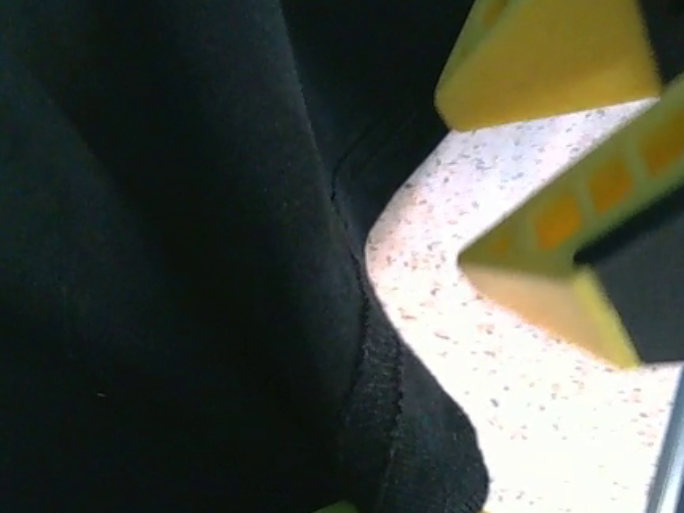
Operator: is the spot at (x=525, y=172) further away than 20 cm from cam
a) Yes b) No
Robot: a
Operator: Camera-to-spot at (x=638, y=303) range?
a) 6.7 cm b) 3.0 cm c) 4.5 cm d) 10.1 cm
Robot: d
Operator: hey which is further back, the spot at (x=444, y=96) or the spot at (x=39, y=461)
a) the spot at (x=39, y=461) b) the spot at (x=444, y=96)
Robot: b
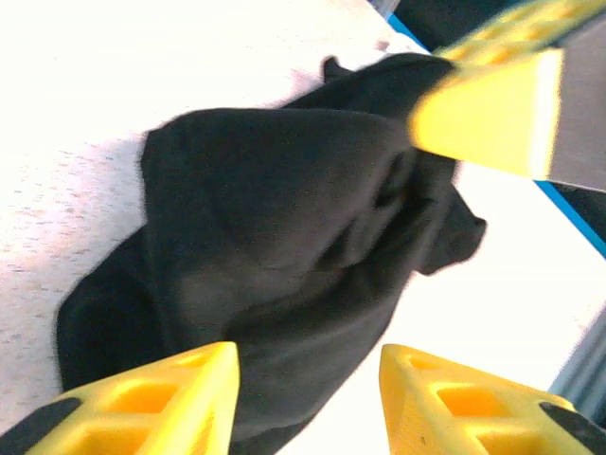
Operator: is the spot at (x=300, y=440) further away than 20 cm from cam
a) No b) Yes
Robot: b
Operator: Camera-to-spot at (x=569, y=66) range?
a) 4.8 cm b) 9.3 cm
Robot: b
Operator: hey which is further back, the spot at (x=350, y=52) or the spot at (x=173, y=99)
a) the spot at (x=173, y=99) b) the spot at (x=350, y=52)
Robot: b
